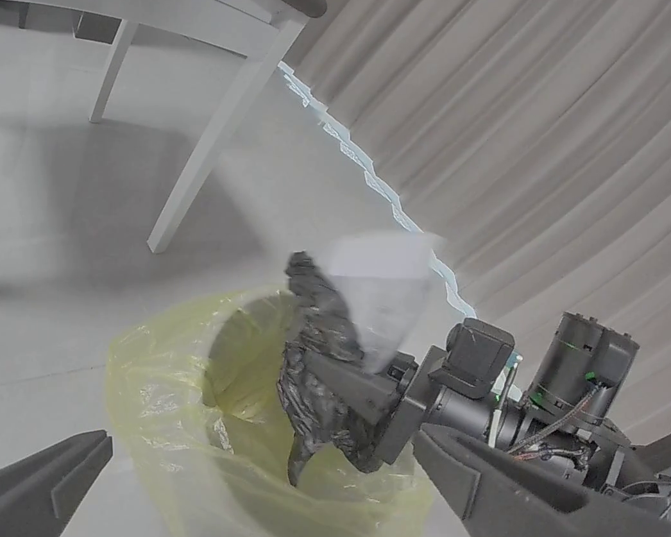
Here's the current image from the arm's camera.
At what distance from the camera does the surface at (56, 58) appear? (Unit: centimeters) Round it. 59 centimeters
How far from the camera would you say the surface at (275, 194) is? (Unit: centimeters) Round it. 89 centimeters
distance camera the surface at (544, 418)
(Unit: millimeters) 194 millimeters
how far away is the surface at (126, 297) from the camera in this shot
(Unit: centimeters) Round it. 43 centimeters
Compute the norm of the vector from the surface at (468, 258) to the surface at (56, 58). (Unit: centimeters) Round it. 162 centimeters
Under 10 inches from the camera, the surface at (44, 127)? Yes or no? no
